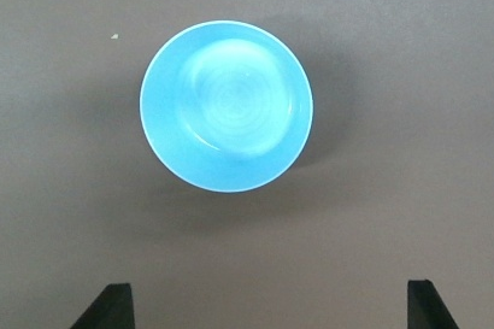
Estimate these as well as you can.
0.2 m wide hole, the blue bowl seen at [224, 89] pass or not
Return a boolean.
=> true
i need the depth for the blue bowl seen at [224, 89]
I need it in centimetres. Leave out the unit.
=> 36.6
